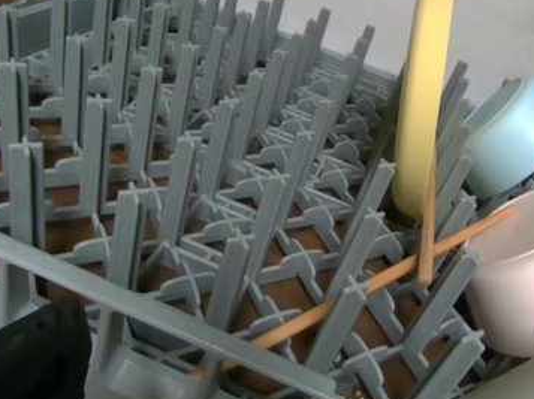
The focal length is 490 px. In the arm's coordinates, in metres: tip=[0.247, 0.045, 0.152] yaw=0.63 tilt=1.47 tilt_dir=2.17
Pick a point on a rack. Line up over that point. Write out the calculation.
Rack: pixel (32, 183)
Going straight down, the gripper lands: below the image
Gap right in the image ≈ -0.112 m
Gap up in the image ≈ 0.123 m
Image right, in the arm's axes = (cos(yaw), sin(yaw)) = (cos(0.63), sin(0.63)) = (0.808, 0.589)
Image up, in the arm's axes = (-sin(yaw), cos(yaw)) = (-0.589, 0.808)
Move = gap right · image right + gap up · image up = -0.112 · (0.808, 0.589) + 0.123 · (-0.589, 0.808) = (-0.163, 0.033) m
Target = tip + move = (0.247, 0.045) + (-0.163, 0.033) = (0.084, 0.078) m
Length of the move = √((-0.163)² + 0.033²) = 0.166 m
Lined up to begin with (within 0.02 m)? 0.166 ≥ 0.02, so no
